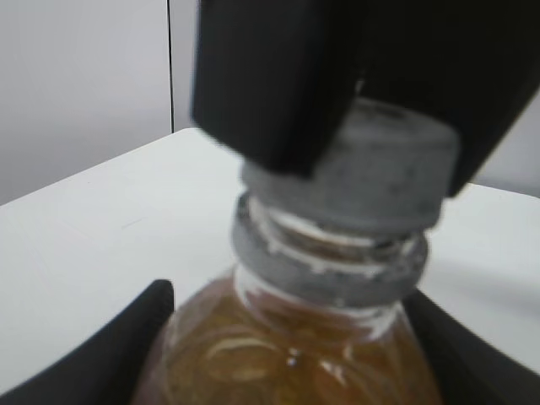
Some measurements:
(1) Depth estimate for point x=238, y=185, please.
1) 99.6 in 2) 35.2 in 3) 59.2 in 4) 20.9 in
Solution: 4
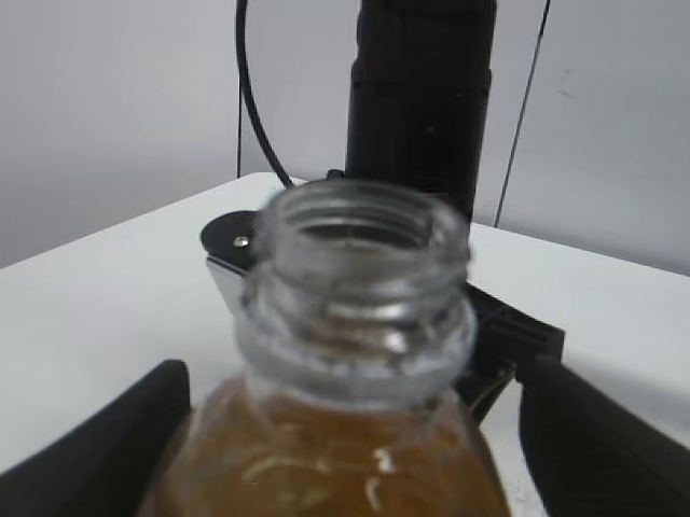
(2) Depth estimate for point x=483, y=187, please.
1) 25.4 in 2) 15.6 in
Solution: 1
